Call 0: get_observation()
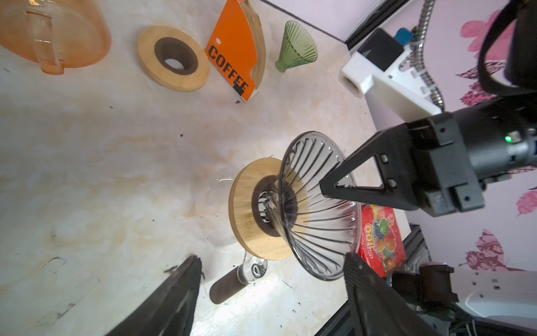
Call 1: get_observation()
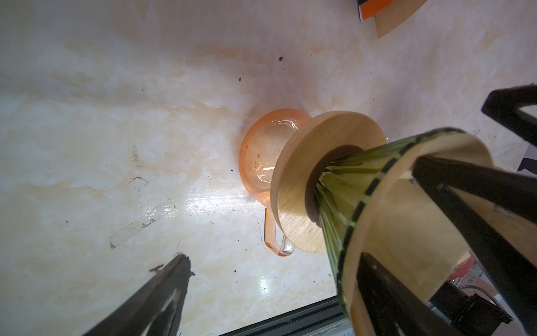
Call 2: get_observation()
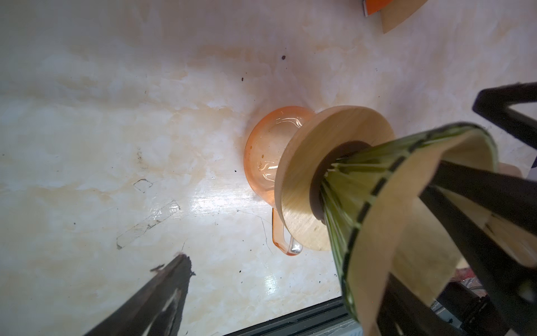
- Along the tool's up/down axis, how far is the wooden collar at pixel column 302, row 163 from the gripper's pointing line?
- 3.5 cm up
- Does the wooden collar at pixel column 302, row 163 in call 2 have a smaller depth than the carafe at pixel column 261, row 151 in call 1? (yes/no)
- yes
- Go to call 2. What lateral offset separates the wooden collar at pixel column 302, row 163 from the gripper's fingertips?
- 2.0 cm to the right
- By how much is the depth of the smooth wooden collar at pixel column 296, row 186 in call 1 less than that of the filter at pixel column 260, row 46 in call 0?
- 19.4 cm
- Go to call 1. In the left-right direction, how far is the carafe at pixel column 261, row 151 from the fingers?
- 0.8 cm to the left
